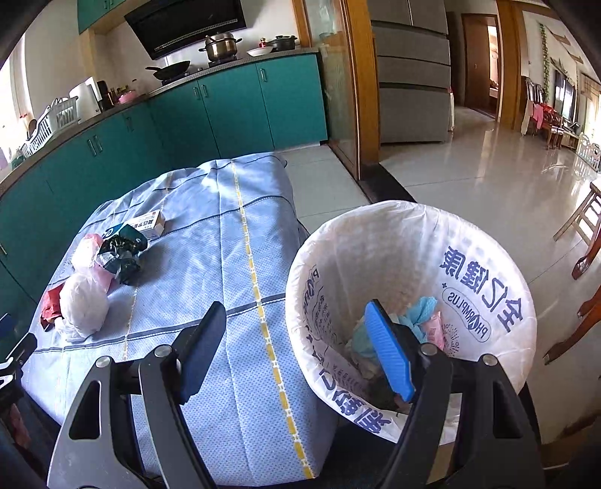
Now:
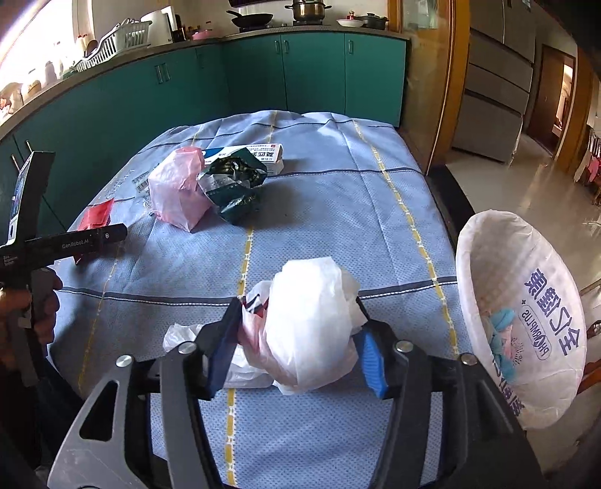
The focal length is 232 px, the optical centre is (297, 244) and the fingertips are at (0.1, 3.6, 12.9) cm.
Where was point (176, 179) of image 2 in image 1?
[86, 260]
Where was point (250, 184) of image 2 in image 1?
[131, 253]
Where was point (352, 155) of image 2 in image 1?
[220, 199]
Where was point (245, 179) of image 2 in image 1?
[124, 251]
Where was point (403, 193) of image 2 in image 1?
[252, 224]
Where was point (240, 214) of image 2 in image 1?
[125, 278]
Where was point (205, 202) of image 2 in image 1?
[108, 272]
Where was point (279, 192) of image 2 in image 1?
[156, 252]
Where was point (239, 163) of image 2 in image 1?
[119, 240]
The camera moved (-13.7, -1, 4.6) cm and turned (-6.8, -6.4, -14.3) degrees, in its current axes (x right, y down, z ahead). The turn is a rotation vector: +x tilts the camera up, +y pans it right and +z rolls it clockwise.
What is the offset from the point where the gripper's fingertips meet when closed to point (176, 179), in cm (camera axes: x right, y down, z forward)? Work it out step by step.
Match in image 1: (86, 260)
Lens distortion: too large to triangulate
Estimated depth ≈ 19.4 cm
Right of the camera ≈ -11.6 cm
Down from the camera ≈ -6.2 cm
Offset = (right, down, depth) - fingertips = (-11.6, -6.2, 19.4) - (0.1, 3.6, 12.9) = (-11.7, -9.8, 6.5) cm
Between the fingers? no
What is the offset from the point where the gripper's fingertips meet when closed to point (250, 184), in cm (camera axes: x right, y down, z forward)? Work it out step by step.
Match in image 1: (131, 253)
Lens distortion: too large to triangulate
Estimated depth ≈ 21.8 cm
Right of the camera ≈ -4.6 cm
Down from the camera ≈ -5.9 cm
Offset = (right, down, depth) - fingertips = (-4.6, -5.9, 21.8) - (0.1, 3.6, 12.9) = (-4.7, -9.5, 8.9) cm
Between the fingers? no
